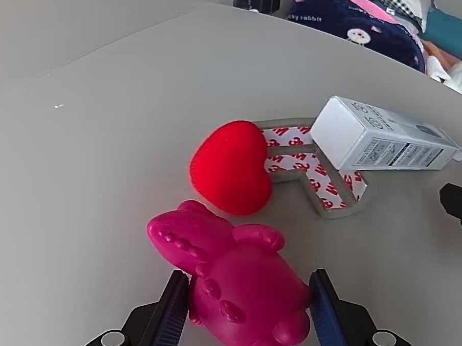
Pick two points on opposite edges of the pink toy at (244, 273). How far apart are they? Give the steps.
Actual size ≈ 3.4 cm
Edges: (190, 302), (280, 256)
Size in pixels = √((280 - 190)² + (302 - 256)²) = 101 px
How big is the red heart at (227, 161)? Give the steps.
Actual size ≈ 4.7 cm
Edges: (223, 125), (235, 214)
Size in pixels = √((235 - 223)² + (214 - 125)²) = 90 px
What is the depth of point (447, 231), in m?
0.185
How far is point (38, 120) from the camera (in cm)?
20.8
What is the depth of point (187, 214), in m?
0.112
